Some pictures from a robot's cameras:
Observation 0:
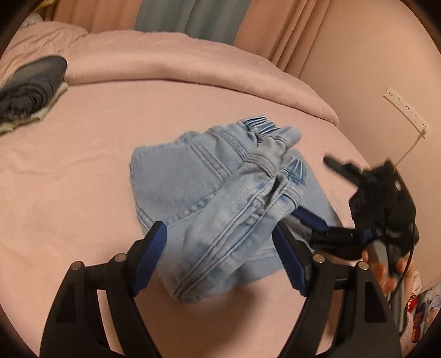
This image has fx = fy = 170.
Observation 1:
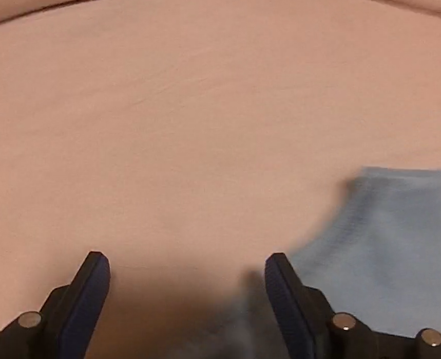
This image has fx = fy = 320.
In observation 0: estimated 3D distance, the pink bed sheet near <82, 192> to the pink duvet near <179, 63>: 41.7 centimetres
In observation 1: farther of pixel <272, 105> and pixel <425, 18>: Pixel <425, 18>
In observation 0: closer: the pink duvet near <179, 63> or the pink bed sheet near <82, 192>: The pink bed sheet
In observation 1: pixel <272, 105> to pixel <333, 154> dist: 4.8 centimetres
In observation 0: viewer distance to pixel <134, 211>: 16.1 centimetres
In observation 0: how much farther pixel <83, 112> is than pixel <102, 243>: 10.0 centimetres
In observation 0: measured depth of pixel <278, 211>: 12.2 centimetres
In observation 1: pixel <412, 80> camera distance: 25.7 centimetres
